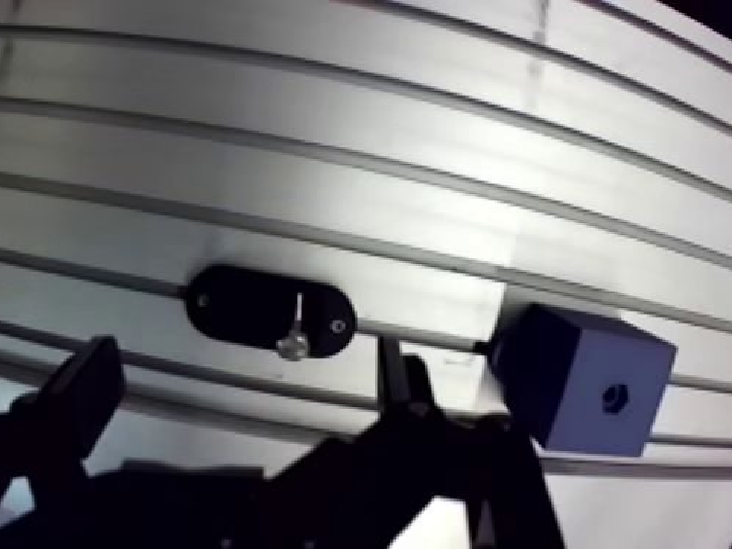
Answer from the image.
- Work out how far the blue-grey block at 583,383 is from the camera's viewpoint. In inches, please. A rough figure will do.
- 12 inches
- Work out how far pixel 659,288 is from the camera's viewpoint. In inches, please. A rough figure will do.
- 15 inches
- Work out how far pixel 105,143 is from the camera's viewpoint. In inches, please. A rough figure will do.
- 12 inches
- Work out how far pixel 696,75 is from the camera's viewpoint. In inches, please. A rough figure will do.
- 14 inches
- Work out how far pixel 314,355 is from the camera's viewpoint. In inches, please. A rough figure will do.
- 13 inches
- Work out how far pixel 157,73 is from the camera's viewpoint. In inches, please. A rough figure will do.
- 12 inches
